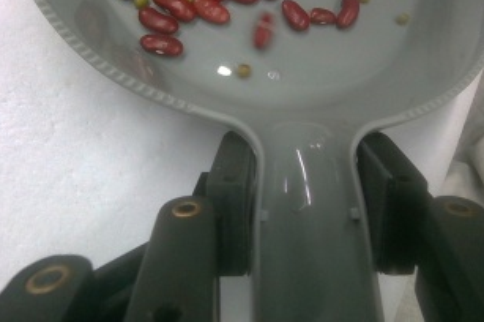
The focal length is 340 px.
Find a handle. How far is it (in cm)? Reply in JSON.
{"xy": [314, 277], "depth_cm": 7.5}
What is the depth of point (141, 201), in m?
0.11
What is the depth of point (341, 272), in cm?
7.5
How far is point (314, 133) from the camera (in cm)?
9.5
